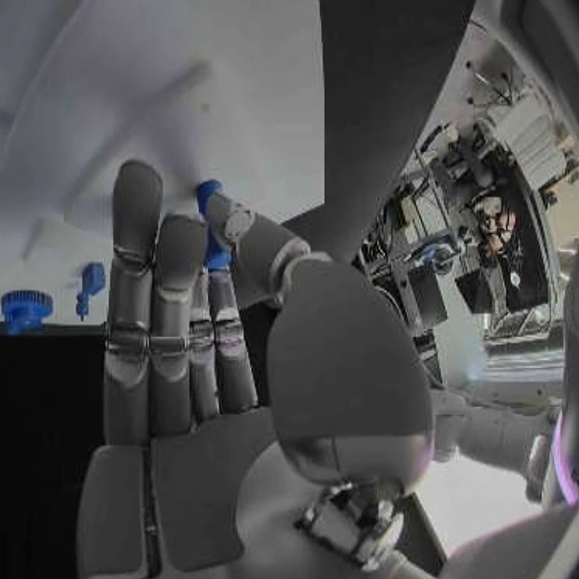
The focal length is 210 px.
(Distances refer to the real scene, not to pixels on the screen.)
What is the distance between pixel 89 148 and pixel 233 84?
7.2 centimetres

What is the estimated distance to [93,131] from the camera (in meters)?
0.055

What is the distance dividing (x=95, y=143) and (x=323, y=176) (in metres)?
0.165

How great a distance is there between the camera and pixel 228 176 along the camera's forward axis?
0.125 m

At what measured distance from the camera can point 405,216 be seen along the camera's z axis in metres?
1.147

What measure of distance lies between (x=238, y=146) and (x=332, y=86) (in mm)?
62

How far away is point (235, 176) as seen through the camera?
0.421 ft

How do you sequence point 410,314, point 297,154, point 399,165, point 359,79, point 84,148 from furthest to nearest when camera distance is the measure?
point 410,314, point 399,165, point 297,154, point 359,79, point 84,148

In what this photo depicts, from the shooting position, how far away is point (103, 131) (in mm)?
58

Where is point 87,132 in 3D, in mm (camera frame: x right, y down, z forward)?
(-85, -56, 53)

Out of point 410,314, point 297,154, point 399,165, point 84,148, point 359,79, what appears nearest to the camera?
point 84,148

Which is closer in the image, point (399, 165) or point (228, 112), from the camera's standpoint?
point (228, 112)

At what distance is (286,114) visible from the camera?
102mm

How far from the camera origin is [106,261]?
133mm

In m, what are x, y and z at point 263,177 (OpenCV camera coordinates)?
(-0.018, -0.065, 0.143)

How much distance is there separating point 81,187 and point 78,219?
0.088ft

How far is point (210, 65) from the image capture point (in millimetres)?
63

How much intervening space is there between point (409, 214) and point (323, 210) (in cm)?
118.9

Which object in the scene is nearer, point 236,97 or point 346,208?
point 236,97

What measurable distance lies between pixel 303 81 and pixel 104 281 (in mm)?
184

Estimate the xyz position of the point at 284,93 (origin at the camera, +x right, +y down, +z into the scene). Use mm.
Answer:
(0, -80, 90)

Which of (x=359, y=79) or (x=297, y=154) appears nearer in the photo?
(x=359, y=79)

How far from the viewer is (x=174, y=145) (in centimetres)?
8.6
